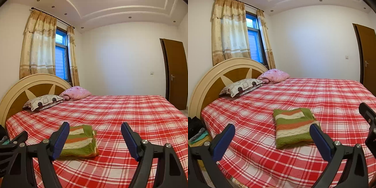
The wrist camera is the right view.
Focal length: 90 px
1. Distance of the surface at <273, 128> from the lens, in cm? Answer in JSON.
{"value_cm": 44.9}
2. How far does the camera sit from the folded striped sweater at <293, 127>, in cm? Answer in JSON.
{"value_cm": 39.0}
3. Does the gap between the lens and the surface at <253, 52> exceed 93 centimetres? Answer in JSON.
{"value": true}
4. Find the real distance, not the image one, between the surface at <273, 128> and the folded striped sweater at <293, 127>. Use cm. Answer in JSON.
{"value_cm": 11.7}
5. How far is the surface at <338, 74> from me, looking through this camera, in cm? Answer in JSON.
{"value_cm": 205.7}
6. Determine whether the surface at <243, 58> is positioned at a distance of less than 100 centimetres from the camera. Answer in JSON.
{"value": false}
